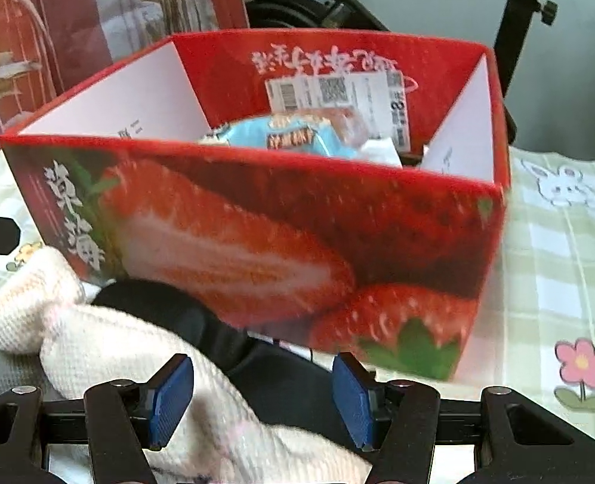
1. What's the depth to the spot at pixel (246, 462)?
Around 150 mm.
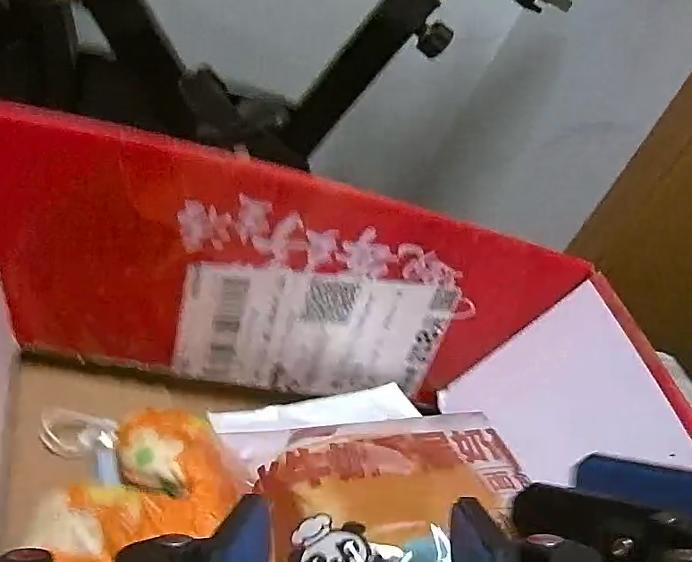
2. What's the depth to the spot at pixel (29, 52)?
Around 805 mm.
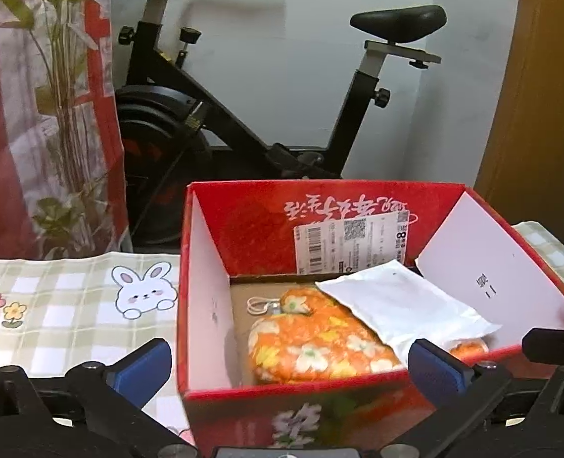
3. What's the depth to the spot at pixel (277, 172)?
Around 1010 mm.
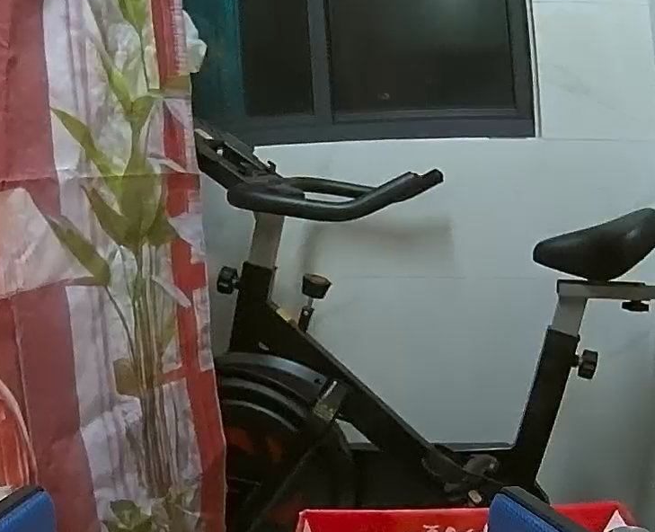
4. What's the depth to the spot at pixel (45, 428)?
Around 755 mm.
